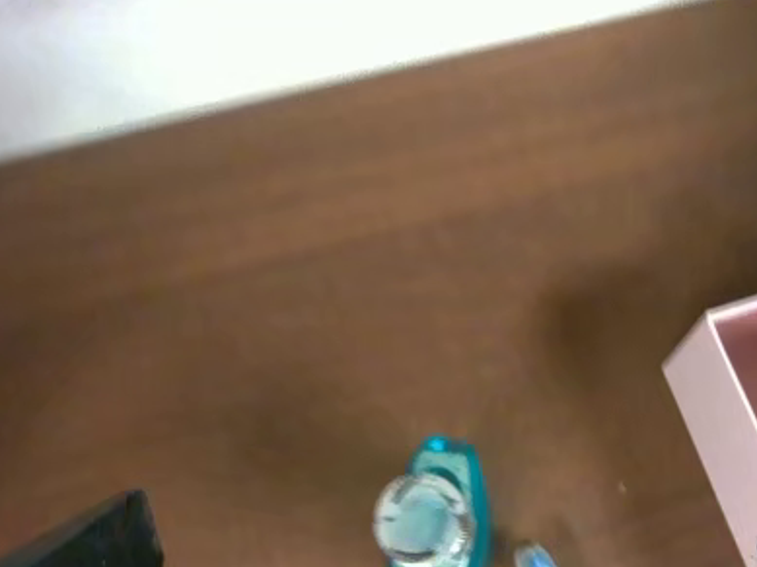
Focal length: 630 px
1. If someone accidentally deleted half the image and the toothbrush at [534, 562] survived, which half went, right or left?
left
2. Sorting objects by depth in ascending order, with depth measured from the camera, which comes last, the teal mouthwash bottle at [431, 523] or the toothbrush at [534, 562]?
the toothbrush
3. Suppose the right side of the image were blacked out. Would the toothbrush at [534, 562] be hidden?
yes
